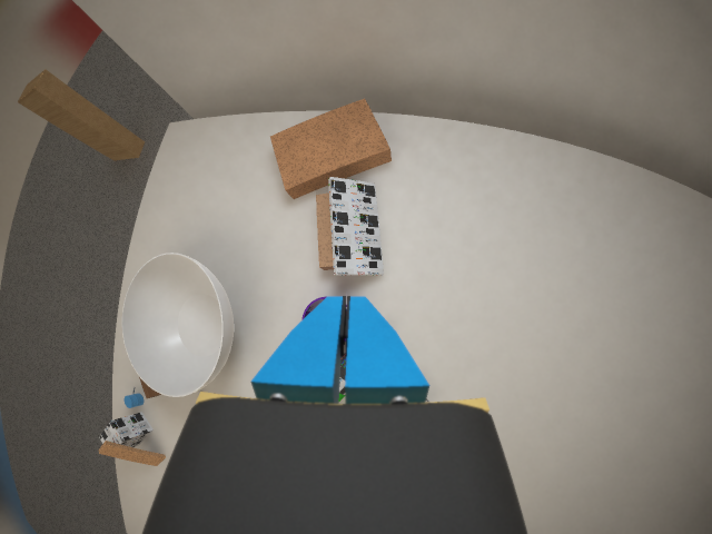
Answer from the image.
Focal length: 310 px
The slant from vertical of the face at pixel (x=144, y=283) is 13 deg.
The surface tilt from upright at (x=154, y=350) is 30 deg.
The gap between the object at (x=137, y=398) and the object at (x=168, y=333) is 5.4in.
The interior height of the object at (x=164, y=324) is 3.9in.
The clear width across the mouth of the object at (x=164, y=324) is 8.8in.
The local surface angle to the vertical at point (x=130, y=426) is 0 deg.
